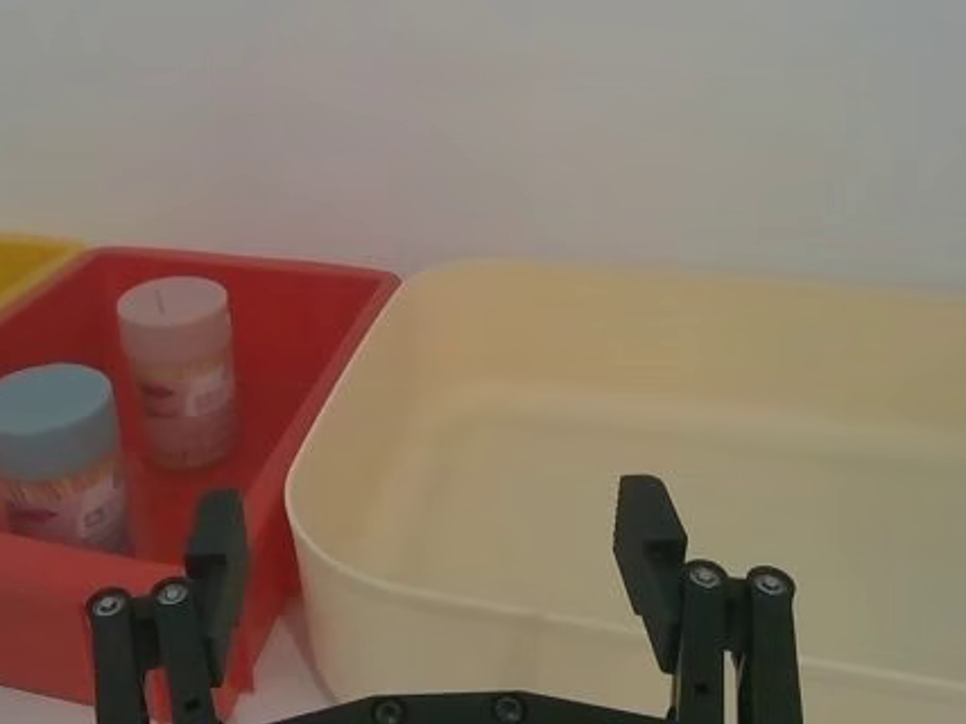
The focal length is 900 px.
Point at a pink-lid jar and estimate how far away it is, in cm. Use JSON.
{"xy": [175, 324], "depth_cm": 38.3}
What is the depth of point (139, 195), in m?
0.57
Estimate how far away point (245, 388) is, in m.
0.48
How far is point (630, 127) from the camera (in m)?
0.48
